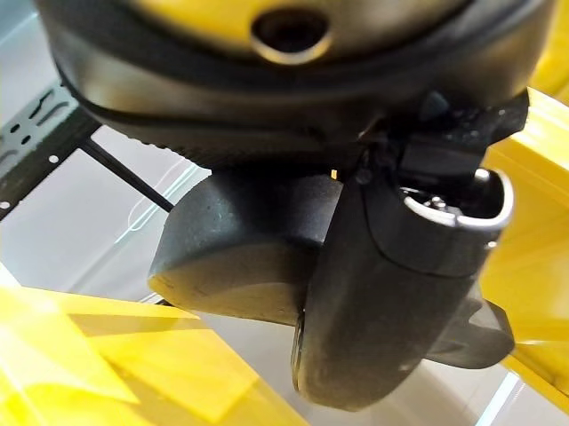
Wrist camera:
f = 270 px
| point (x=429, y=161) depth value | 6 cm |
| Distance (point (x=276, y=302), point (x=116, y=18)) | 8 cm |
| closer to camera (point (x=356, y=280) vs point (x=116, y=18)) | point (x=116, y=18) |
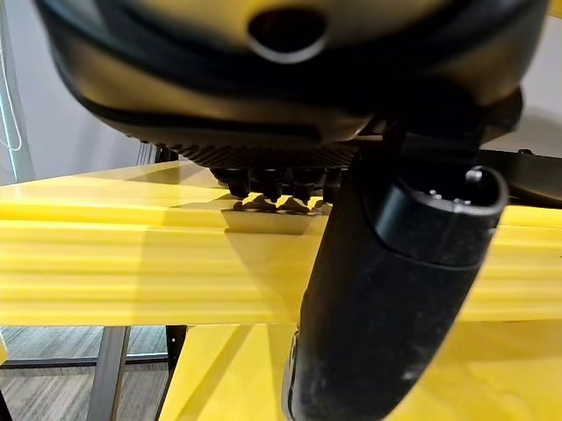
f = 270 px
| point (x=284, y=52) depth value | 4 cm |
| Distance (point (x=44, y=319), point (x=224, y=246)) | 9 cm |
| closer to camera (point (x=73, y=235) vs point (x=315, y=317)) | point (x=315, y=317) |
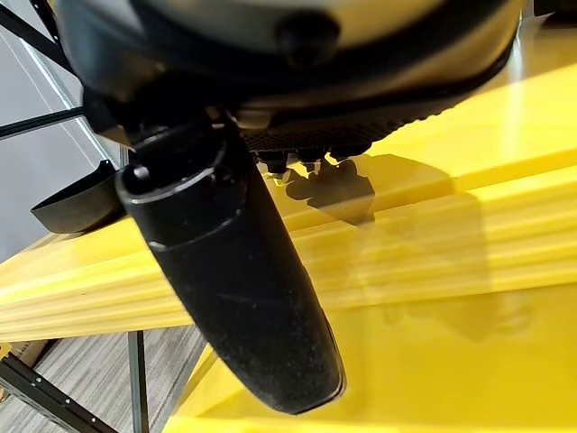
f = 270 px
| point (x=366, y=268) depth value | 10 cm |
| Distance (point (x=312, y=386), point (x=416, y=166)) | 9 cm |
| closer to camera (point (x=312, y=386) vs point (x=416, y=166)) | point (x=312, y=386) |
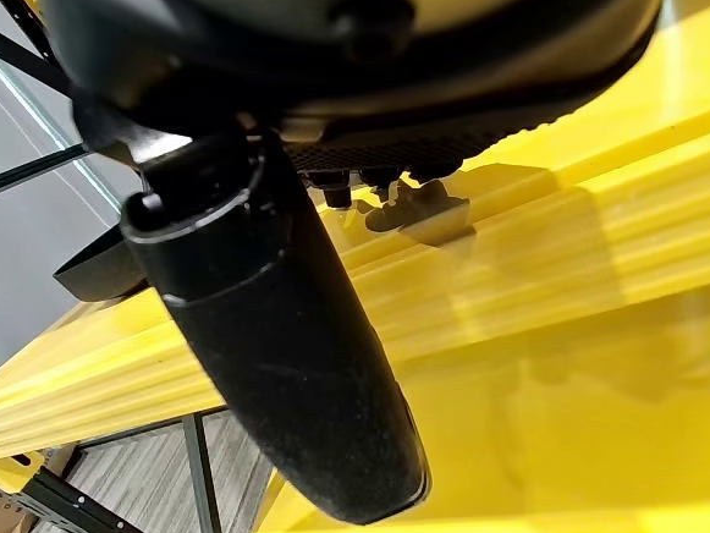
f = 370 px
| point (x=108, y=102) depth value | 5 cm |
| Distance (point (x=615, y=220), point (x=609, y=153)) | 2 cm |
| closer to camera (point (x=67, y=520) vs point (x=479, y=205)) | point (x=479, y=205) |
